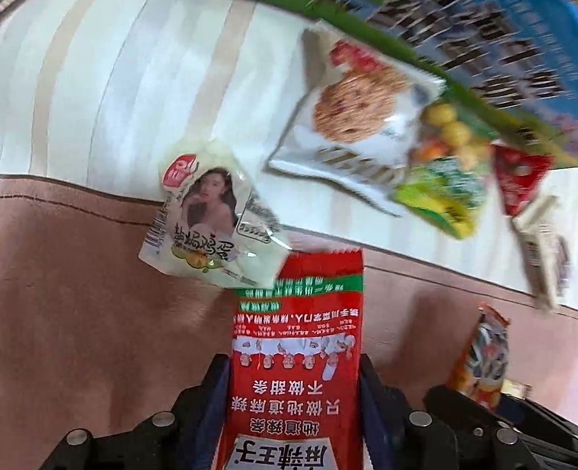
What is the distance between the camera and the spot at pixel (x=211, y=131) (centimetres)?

~12.6 cm

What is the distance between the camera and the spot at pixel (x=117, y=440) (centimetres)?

~6.0 cm

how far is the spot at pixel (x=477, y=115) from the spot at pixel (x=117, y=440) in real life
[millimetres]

~259 mm

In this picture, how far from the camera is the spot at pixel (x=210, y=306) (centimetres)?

~13.0 cm

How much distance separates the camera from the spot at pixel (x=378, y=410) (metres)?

~0.076 m

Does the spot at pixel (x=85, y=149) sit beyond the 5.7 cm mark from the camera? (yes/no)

yes

